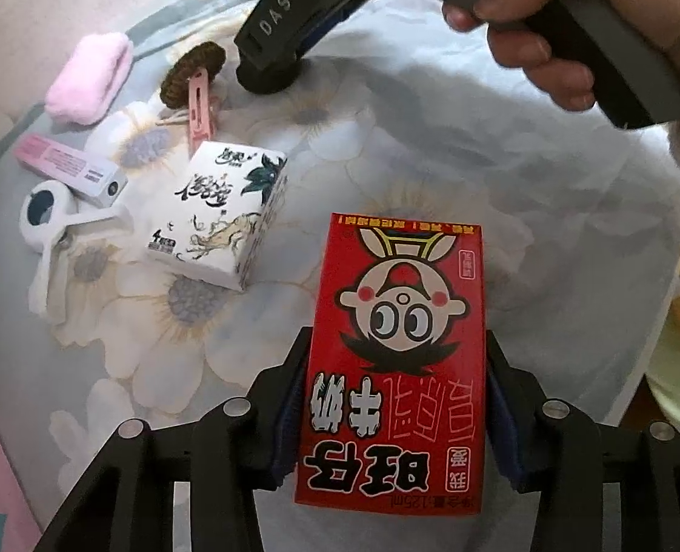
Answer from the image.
[request] Which one is less deep in the scene, the spot at <603, 408> or the spot at <314, 359>? Answer in a sentence.
[reply] The spot at <314, 359> is nearer the lens.
[request] Depth estimate for the spot at <468, 136>, please. Tell me briefly.
[reply] Depth: 20.2 centimetres.
[request] Report the depth difference of the spot at <100, 113> with respect to the spot at <625, 112>. Answer in a sentence.
[reply] It's 11.9 centimetres deeper.
[request] Depth to the spot at <620, 231>, please. Answer in a sentence.
[reply] That's 17.0 centimetres.
[request] What's the distance from my viewpoint to the spot at <658, 443>? Answer in a sentence.
[reply] Its depth is about 5.4 centimetres.
